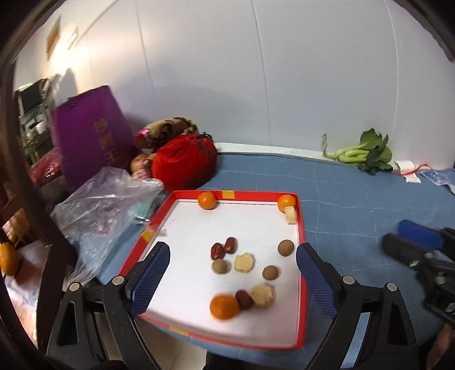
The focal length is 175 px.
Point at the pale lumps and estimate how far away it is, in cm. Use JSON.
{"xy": [243, 262], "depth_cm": 22.9}
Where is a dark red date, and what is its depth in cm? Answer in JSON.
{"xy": [243, 299], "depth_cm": 18.5}
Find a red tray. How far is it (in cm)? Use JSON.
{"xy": [301, 228], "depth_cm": 25.4}
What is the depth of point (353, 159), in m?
0.39
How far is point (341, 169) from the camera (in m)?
0.39
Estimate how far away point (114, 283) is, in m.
0.06
